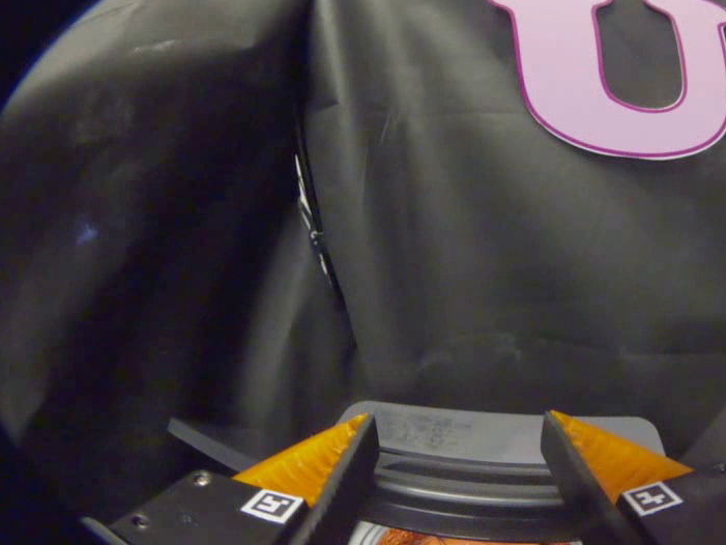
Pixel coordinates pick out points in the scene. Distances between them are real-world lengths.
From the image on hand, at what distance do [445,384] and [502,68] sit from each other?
0.35 metres

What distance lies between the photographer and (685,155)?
0.518 feet

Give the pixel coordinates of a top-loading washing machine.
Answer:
[457,493]

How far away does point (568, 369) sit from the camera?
280mm

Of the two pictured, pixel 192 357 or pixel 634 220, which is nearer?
pixel 634 220

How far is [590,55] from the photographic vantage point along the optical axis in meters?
0.16

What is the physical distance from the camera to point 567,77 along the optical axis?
180 millimetres

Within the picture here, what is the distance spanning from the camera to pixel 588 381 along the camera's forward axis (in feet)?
0.89

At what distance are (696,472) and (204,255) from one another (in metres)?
0.34

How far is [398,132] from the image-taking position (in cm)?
26.1

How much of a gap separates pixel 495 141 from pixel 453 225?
0.09m

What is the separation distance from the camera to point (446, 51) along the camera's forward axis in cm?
21.4

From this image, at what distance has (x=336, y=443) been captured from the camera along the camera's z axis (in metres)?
0.12

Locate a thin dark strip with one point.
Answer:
[208, 445]

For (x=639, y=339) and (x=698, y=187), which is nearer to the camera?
(x=698, y=187)

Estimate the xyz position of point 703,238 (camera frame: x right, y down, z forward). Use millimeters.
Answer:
(274, -38, 173)

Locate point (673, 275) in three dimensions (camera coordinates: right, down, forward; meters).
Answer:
(0.260, 0.000, 0.200)

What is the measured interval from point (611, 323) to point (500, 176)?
186 millimetres
